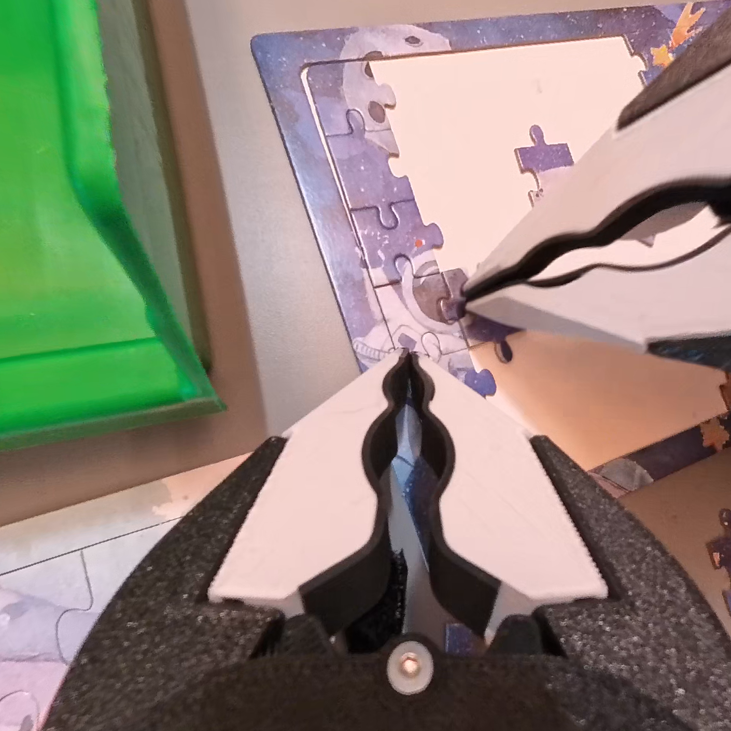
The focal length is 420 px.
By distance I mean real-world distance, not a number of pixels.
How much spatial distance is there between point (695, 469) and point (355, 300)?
0.519 feet

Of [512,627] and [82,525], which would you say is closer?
[512,627]

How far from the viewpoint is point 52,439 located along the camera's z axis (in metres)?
0.132

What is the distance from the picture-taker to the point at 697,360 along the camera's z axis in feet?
0.308

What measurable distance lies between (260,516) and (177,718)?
0.106 feet

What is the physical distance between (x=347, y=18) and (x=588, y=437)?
0.652 ft

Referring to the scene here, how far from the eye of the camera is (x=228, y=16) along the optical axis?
0.181 meters

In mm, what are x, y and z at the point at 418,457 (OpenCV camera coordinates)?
(20, 34, 149)

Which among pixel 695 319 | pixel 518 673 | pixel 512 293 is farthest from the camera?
pixel 512 293

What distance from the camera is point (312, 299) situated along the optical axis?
159 mm

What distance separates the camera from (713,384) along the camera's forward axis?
168 millimetres

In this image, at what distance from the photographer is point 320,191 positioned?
168 millimetres

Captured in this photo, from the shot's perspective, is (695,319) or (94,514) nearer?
(695,319)

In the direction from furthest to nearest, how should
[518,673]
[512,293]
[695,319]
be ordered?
[512,293] > [695,319] > [518,673]

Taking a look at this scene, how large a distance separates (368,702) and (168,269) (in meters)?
0.072

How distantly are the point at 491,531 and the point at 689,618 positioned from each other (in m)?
0.031

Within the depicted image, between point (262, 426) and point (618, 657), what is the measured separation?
0.120 m

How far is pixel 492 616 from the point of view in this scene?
2.54 inches

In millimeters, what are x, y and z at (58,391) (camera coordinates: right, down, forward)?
(-62, 6, 95)

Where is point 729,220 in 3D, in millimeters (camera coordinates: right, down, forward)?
(105, -41, 111)

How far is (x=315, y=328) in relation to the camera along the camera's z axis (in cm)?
15.6

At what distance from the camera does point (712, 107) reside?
0.091 meters

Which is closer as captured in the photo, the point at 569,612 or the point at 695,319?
the point at 569,612
